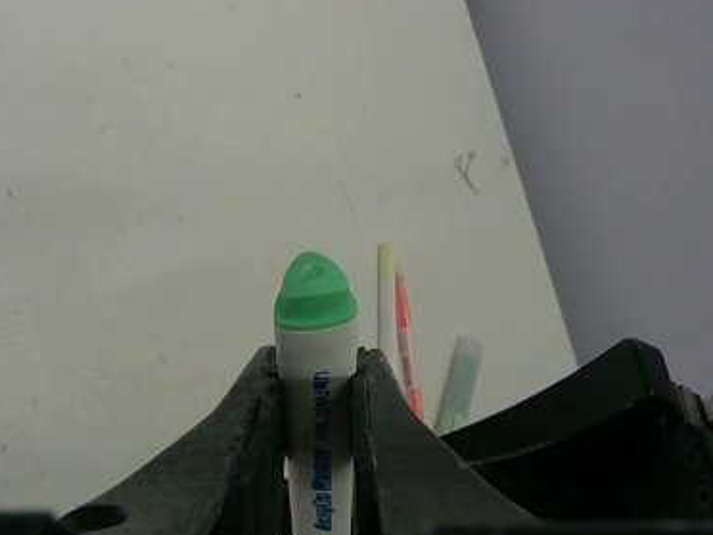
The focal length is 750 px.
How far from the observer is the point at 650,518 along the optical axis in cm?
17.8

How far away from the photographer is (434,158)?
69.6 centimetres

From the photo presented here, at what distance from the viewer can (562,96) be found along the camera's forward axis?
80.4 centimetres

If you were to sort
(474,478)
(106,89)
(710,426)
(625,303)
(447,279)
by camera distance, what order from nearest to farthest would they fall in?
(474,478) → (710,426) → (106,89) → (447,279) → (625,303)

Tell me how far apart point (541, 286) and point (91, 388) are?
479mm

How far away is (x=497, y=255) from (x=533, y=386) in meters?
0.13

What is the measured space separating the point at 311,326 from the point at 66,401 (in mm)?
336

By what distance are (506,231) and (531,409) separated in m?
0.56

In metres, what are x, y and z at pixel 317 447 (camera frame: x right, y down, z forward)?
(-0.007, 0.031, 0.131)

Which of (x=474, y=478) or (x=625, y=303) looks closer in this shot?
(x=474, y=478)

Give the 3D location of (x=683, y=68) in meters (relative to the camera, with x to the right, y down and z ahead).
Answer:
(0.320, -0.195, 0.714)

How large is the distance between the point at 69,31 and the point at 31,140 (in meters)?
0.08

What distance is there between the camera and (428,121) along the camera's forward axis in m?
0.70

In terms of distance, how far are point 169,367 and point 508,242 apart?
15.64 inches

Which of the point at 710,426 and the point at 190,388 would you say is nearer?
the point at 710,426

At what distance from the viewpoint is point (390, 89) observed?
0.68m

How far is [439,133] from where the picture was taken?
711mm

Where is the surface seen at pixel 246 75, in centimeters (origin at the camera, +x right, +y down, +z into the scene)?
(-8.4, -14.6, 56.3)

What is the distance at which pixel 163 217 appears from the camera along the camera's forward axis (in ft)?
1.59

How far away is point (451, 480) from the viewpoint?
8.3cm

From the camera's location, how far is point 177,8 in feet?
1.75

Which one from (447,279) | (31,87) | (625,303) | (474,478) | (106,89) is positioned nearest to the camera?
(474,478)
